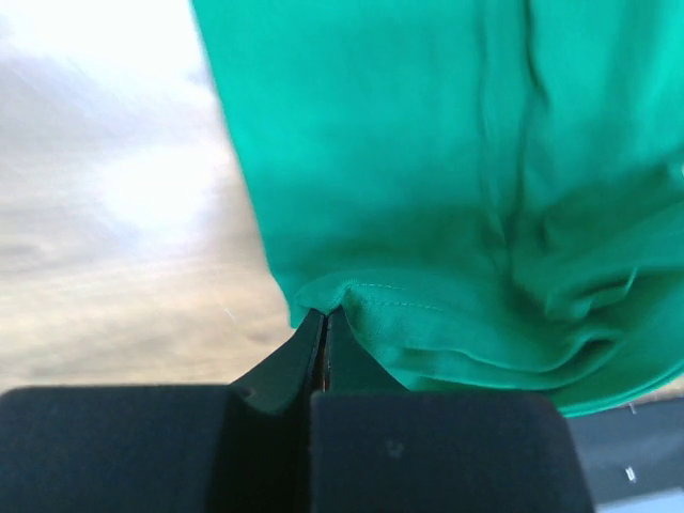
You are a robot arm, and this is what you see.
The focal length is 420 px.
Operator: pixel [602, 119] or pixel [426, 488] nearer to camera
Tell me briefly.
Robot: Pixel [426, 488], by the look of it.
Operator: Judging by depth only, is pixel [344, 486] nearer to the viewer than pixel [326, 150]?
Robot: Yes.
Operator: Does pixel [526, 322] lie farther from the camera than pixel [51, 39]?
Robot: Yes.
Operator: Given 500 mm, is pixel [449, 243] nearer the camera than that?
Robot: Yes.
